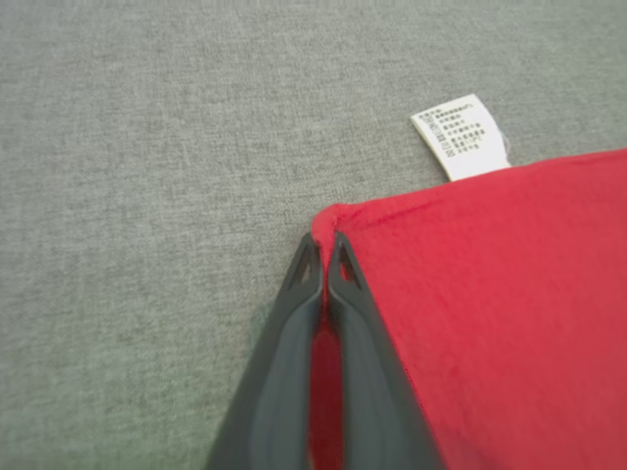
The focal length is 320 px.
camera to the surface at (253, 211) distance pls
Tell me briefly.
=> The camera is 9.7 cm from the surface at (253, 211).
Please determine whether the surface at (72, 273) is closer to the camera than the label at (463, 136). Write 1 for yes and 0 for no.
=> 1
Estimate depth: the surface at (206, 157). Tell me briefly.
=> Estimated at 10.1 cm.
